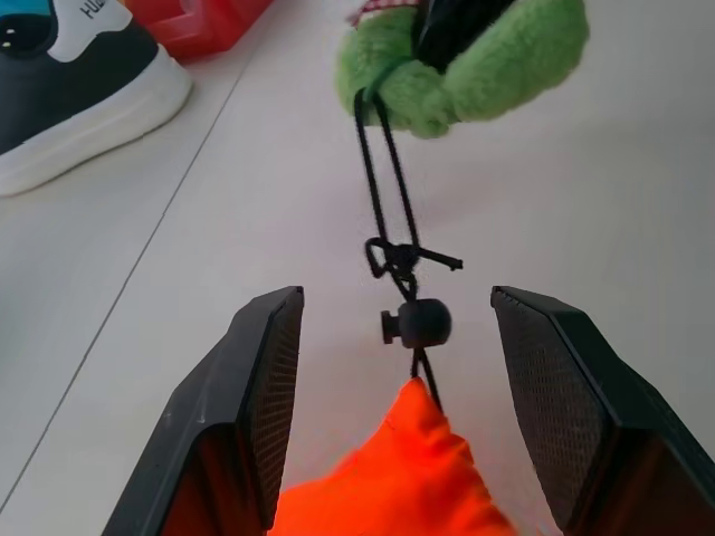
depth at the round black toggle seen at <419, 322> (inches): 4.7
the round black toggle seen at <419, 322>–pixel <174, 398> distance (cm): 7.0
